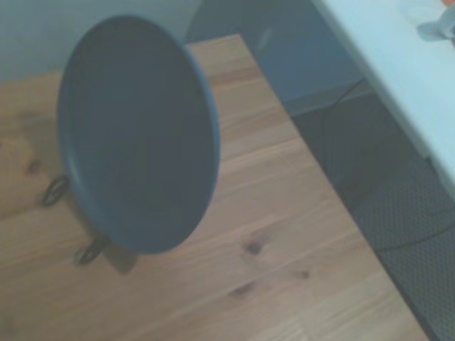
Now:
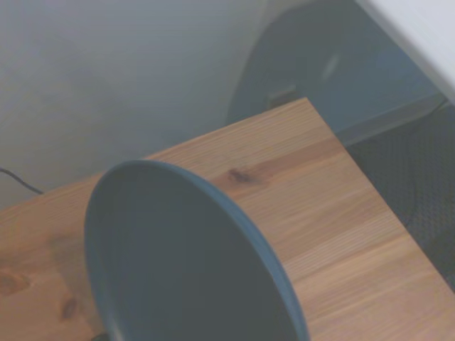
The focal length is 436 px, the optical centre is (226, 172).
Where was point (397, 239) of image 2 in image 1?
[293, 140]
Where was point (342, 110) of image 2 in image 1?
[272, 82]
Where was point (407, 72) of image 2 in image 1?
[329, 54]
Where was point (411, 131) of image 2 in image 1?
[331, 111]
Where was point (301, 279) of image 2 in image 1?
[223, 160]
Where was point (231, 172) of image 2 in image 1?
hidden
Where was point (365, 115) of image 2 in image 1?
[292, 90]
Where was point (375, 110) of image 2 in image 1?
[301, 87]
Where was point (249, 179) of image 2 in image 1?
hidden
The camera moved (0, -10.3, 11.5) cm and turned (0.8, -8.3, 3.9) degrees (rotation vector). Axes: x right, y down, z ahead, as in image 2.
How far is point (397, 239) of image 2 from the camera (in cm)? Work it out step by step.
In image 1: (293, 140)
Lens distortion: small
Corrected for the turn = (293, 140) rotated by (-0.8, 8.3, -3.9) degrees = (357, 138)
Parallax in y = 138 - 239 = -101 px
Pixels from centre = 138 - 172 = -34 px
Depth = (focal length * move down - pixels from centre * move ahead) / parallax = (436 * (-10.3) - (-34) * 11.5) / (-101) = (-4490.8 - (-391)) / (-101) = -4099.8 / (-101) = 40.6 cm
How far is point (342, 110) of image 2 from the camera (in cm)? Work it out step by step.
In image 1: (272, 82)
Lens distortion: small
Corrected for the turn = (272, 82) rotated by (-0.8, 8.3, -3.9) degrees = (331, 81)
Parallax in y = 81 - 110 = -29 px
Pixels from centre = 81 - 172 = -91 px
Depth = (focal length * move down - pixels from centre * move ahead) / parallax = (436 * (-10.3) - (-91) * 11.5) / (-29) = (-4490.8 - (-1046.5)) / (-29) = -3444.3 / (-29) = 118.8 cm
